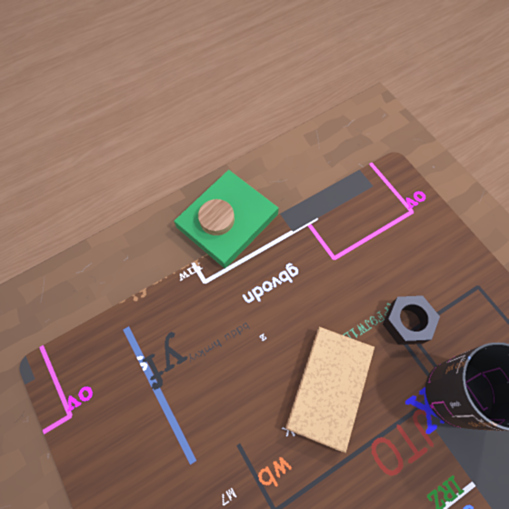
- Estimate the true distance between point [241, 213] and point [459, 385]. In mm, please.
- 196 millimetres.
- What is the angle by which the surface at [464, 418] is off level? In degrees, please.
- 89°.
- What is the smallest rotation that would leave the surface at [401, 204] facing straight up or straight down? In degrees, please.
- 0°.
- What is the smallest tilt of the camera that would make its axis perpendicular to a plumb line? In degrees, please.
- 68°.
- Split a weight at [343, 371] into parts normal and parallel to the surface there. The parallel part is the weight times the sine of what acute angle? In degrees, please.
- 0°.
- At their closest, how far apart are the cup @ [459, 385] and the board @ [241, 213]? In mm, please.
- 165 millimetres.
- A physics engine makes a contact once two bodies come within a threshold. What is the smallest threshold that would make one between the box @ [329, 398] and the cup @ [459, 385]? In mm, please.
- 43 millimetres.
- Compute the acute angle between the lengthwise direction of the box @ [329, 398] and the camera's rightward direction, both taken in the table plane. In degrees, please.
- 69°.
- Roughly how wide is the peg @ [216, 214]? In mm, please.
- 28 millimetres.
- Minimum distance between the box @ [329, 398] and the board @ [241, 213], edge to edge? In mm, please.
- 86 millimetres.
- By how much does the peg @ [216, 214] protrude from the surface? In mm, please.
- 9 millimetres.
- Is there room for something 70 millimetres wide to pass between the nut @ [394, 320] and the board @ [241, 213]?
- Yes.
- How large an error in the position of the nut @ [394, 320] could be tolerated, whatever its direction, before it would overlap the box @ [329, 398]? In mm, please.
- 20 millimetres.
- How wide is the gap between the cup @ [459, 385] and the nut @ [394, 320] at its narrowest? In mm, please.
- 17 millimetres.
